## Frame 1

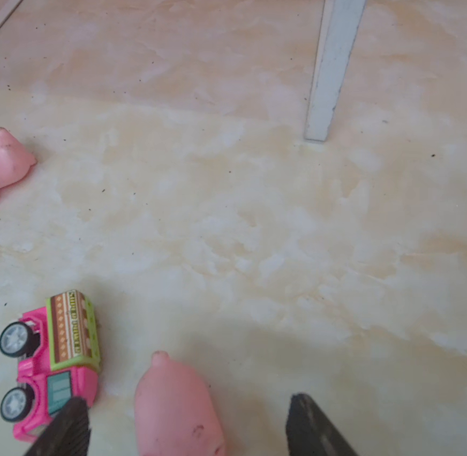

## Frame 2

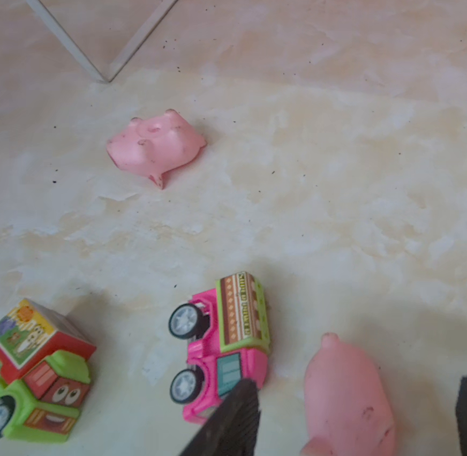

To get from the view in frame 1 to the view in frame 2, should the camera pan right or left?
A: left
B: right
A: left
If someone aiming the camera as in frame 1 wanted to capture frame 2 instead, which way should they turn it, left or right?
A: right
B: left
B: left
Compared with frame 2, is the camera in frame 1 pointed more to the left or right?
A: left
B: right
B: right
